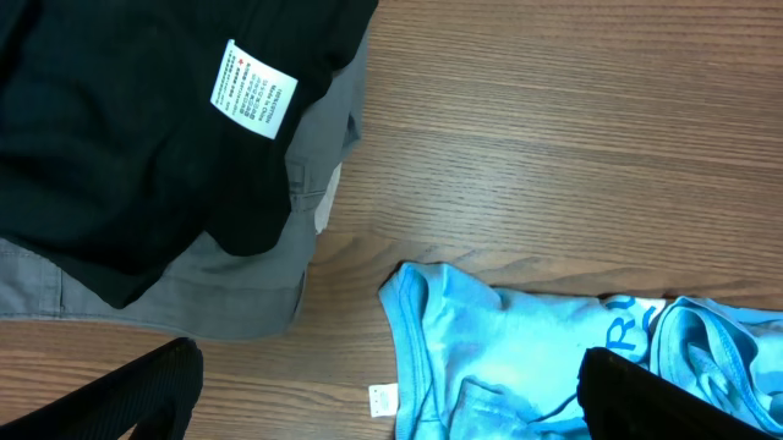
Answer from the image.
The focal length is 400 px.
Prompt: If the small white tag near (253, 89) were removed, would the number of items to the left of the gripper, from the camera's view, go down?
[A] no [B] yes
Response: [B]

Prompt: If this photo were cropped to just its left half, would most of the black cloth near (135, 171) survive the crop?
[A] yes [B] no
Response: [A]

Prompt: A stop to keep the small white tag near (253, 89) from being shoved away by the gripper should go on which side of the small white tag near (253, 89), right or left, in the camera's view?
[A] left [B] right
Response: [A]

